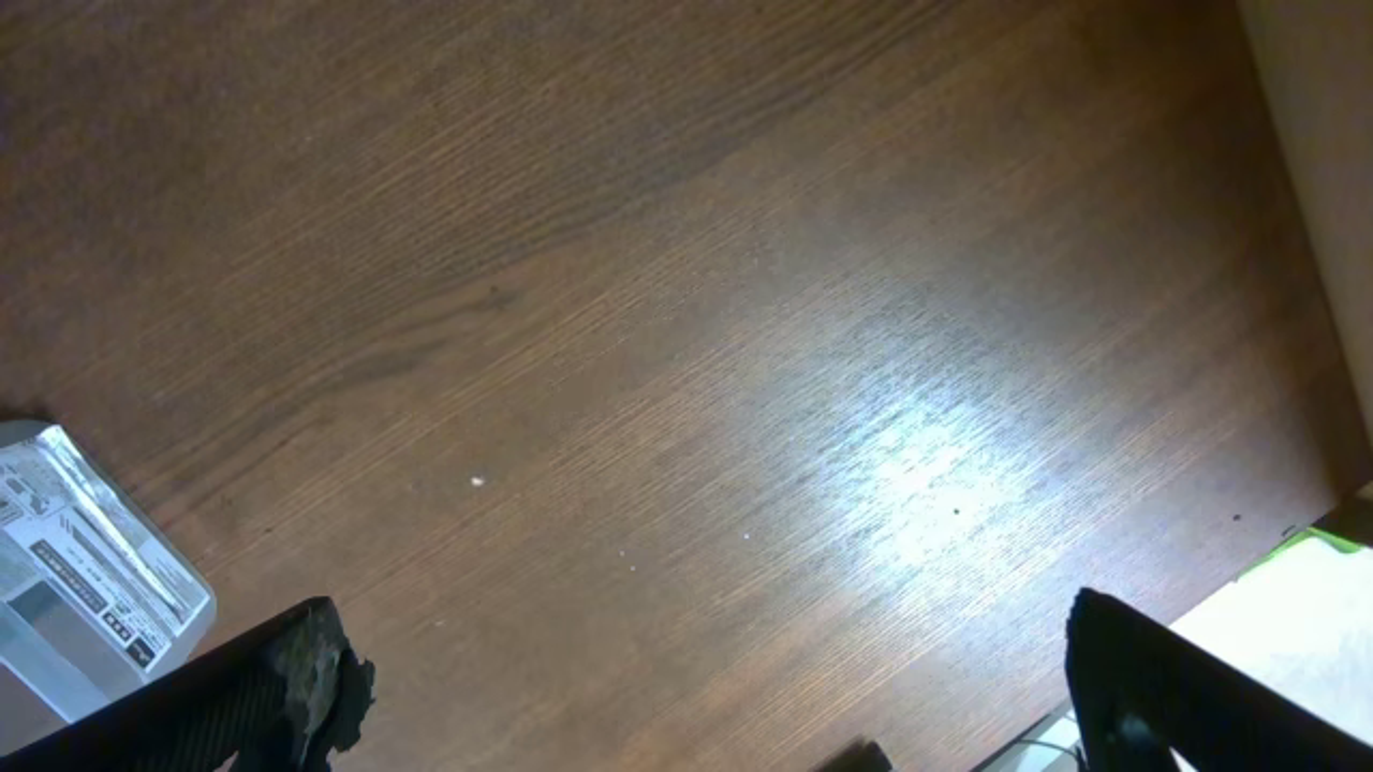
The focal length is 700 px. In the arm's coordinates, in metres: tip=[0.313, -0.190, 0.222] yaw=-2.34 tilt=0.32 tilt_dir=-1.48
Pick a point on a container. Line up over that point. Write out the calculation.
Container: pixel (108, 601)
Where the gripper would land: (577, 366)
Offset right in the picture ≈ -0.169 m
Offset up in the picture ≈ -0.070 m
Picture right, in the arm's axes = (cos(yaw), sin(yaw)) = (cos(-2.34), sin(-2.34)) = (-0.696, -0.718)
Picture up, in the arm's axes = (-sin(yaw), cos(yaw)) = (0.718, -0.696)
Move = offset right * picture right + offset up * picture up = -0.169 * (-0.696, -0.718) + (-0.070) * (0.718, -0.696) = (0.067, 0.170) m
Goal = tip + move = (0.313, -0.190) + (0.067, 0.170) = (0.380, -0.020) m
Length of the move = sqrt(0.067^2 + 0.170^2) = 0.183 m
Lined up before the move (within 0.02 m)? 0.183 >= 0.02, so no
